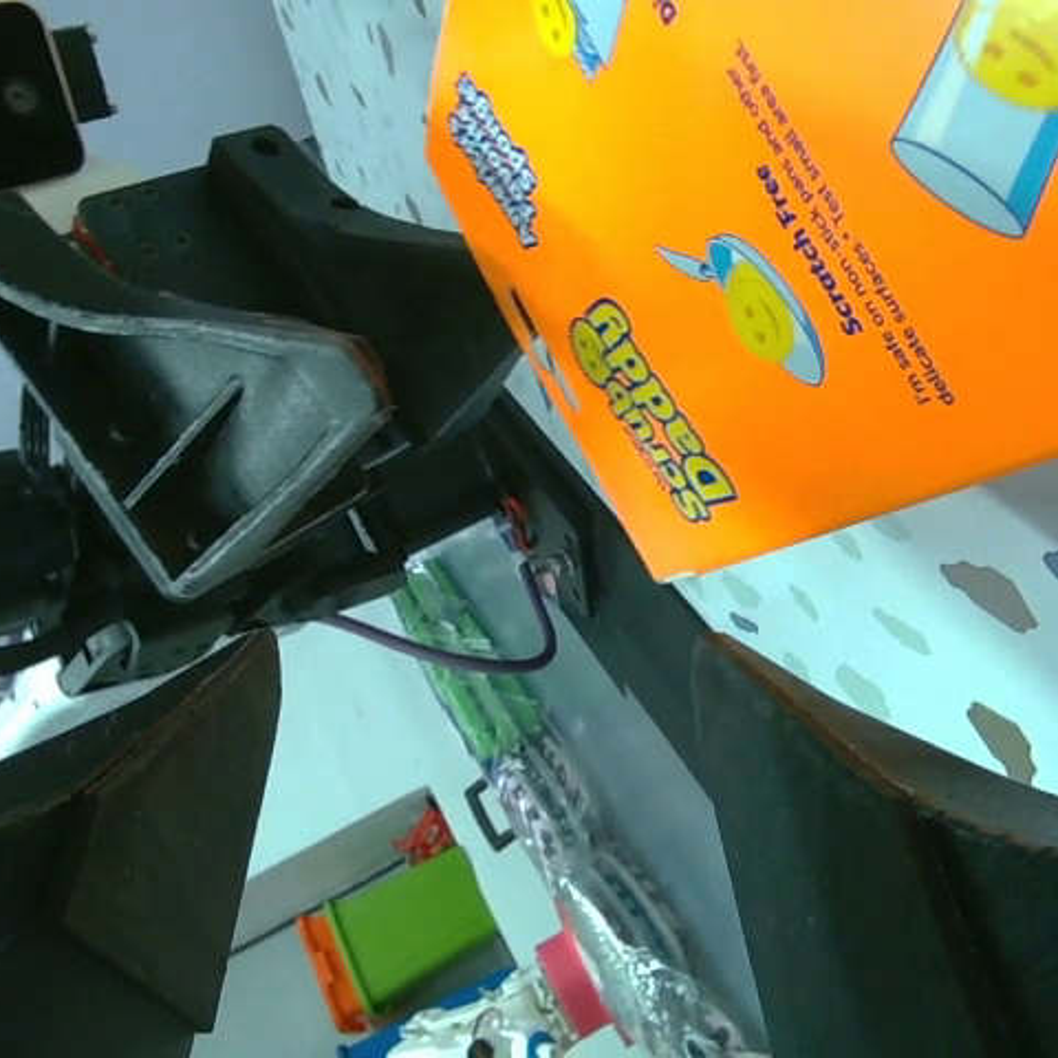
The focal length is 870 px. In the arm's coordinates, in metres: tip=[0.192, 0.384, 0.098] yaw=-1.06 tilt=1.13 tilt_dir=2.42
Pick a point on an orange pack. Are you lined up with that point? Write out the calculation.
Orange pack: at (832, 263)
Spot straight below the gripper: (680, 552)
Error right in the image ~ -0.009 m (measured parallel to the ground, though from here the point appears right of the landing spot)
Error up in the image ~ 0.060 m
Image right, in the arm's axes = (cos(yaw), sin(yaw)) = (cos(-1.06), sin(-1.06)) = (0.489, -0.872)
Image up, in the arm's axes = (-sin(yaw), cos(yaw)) = (0.872, 0.489)
Move = error right * image right + error up * image up = -0.009 * (0.489, -0.872) + 0.060 * (0.872, 0.489) = (0.048, 0.037) m
Goal = tip + move = (0.192, 0.384) + (0.048, 0.037) = (0.240, 0.421) m
Distance to move = sqrt(0.048**2 + 0.037**2) = 0.061 m
Lined up (within 0.02 m)? 0.061 >= 0.02, so no
